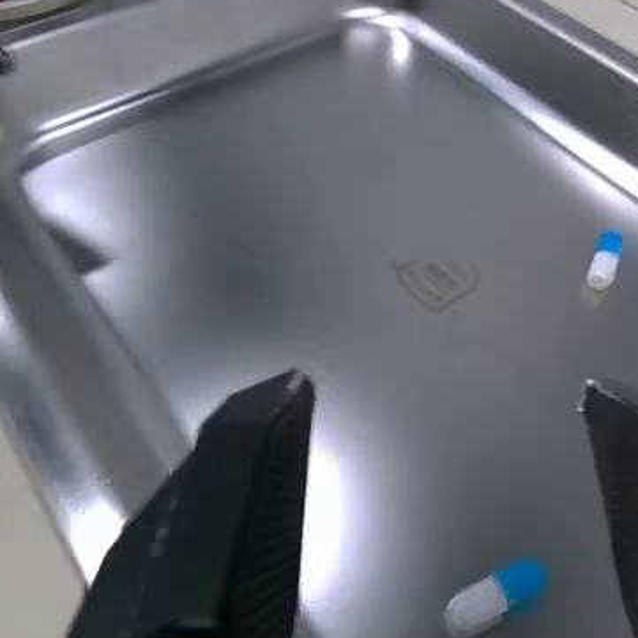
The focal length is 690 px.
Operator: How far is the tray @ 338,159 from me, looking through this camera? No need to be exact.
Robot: 23 cm
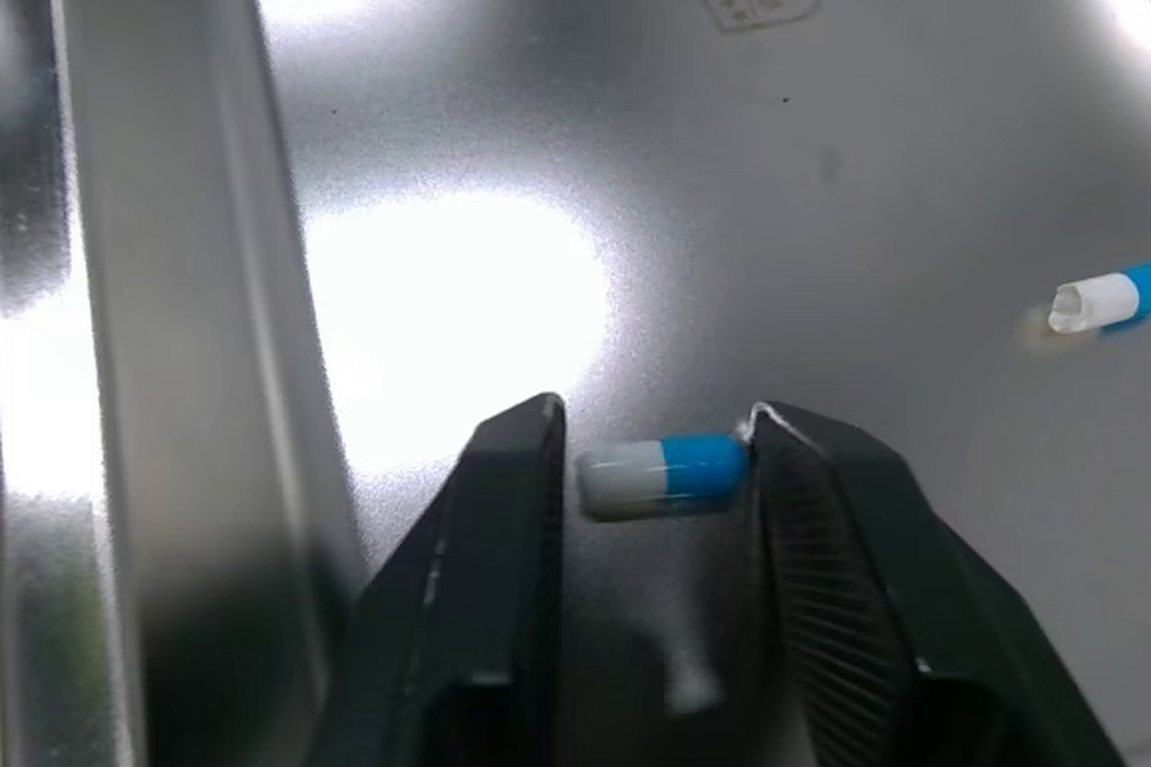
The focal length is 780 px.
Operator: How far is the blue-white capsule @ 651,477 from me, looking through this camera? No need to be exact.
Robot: 10 cm
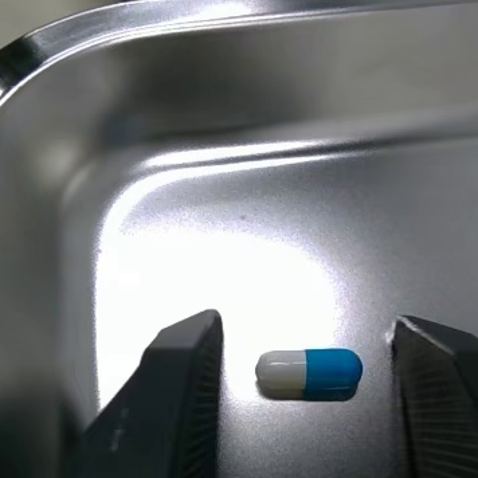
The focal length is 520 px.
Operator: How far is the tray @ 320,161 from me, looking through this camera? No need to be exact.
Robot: 12 cm
